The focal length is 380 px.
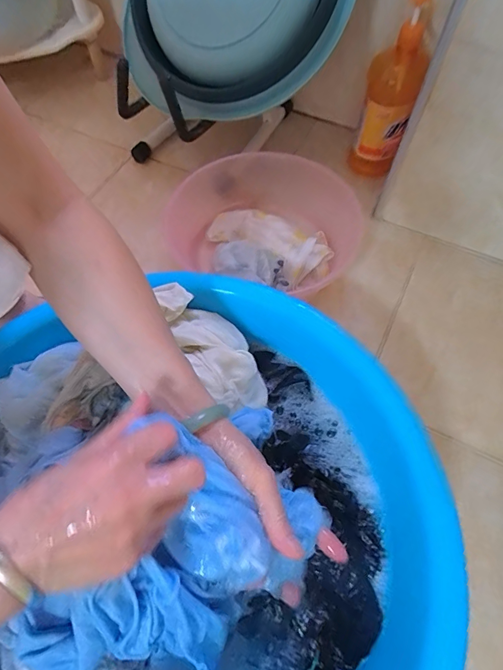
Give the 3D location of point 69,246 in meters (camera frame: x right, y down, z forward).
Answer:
(-0.136, -0.066, 0.285)

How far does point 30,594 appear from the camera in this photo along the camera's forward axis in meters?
0.22

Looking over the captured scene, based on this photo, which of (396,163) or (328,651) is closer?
(328,651)

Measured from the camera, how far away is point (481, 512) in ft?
1.54

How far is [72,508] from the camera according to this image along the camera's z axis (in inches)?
8.66

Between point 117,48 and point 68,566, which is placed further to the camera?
point 117,48

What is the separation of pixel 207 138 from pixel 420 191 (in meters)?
0.44

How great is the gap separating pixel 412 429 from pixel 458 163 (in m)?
0.45

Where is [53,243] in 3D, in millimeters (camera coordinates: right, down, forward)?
(-146, -67, 283)

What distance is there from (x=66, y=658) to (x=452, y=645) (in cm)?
29.0

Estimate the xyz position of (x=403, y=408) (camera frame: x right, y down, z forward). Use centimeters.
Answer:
(14.4, 7.0, 36.0)

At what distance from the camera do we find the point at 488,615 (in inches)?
16.67

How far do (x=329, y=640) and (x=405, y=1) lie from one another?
80.5 centimetres

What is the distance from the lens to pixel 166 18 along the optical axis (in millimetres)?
587

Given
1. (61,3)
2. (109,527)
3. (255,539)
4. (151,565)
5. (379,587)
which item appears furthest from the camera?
(61,3)

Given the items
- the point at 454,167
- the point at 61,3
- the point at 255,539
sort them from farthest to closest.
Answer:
the point at 61,3 > the point at 454,167 > the point at 255,539

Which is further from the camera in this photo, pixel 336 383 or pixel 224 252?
pixel 224 252

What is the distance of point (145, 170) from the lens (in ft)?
2.53

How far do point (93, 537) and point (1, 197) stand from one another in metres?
0.23

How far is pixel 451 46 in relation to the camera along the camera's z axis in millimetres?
453

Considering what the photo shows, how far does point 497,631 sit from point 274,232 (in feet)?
1.96

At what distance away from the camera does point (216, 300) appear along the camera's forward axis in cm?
43.4

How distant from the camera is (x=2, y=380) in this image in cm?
39.8
